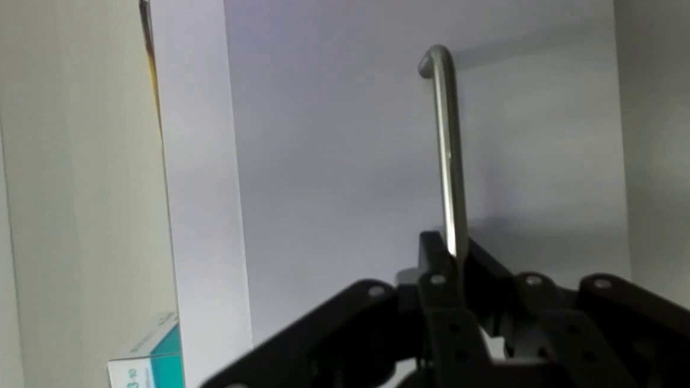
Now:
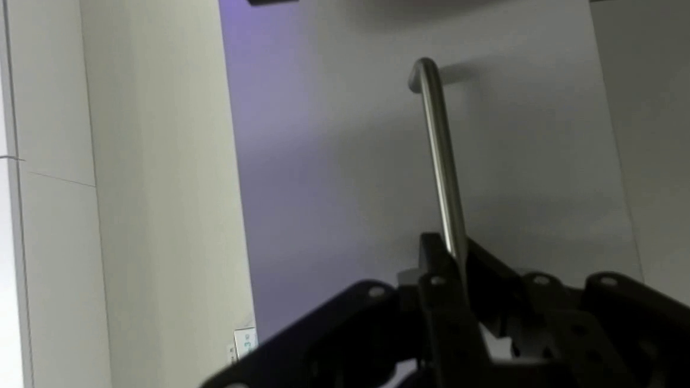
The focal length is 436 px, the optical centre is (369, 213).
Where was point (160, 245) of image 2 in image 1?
[87, 186]
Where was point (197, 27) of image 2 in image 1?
out of view
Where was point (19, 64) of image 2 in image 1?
out of view
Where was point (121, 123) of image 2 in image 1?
[33, 15]
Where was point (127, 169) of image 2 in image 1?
[42, 80]
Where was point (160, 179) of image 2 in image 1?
[86, 97]
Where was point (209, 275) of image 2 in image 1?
[150, 229]
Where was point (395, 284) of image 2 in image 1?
moved
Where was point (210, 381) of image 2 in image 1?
on the gripper
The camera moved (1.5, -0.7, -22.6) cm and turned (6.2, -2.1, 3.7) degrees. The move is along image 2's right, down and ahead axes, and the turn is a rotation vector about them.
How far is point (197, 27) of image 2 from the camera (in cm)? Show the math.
In image 1: out of view, so can't triangulate
Depth ≈ 102.8 cm
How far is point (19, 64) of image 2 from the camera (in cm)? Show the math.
In image 1: out of view, so can't triangulate
Depth ≈ 82.7 cm
